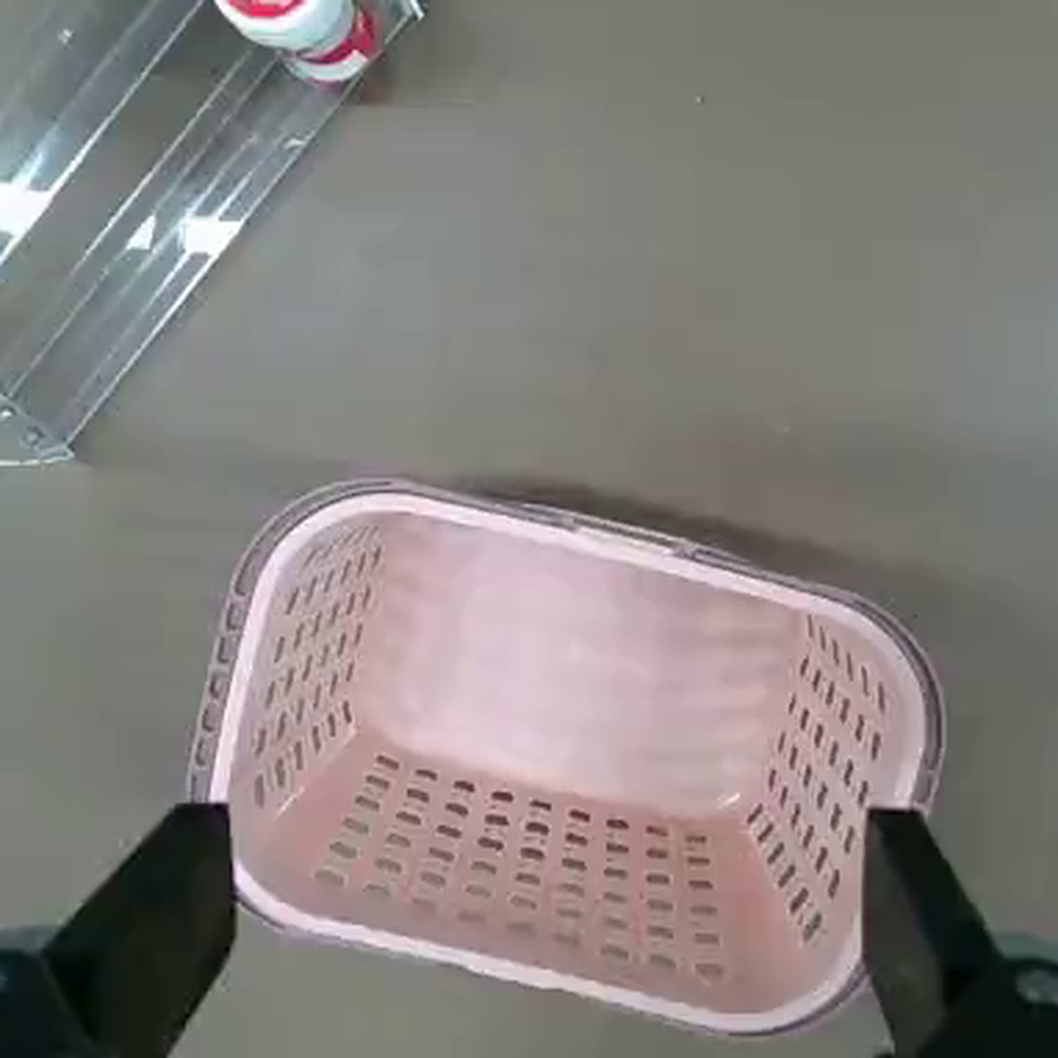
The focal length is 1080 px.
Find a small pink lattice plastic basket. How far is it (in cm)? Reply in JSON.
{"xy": [541, 749], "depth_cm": 61.0}
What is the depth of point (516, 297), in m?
0.595
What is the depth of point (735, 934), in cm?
50.5
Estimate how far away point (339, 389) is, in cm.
60.0
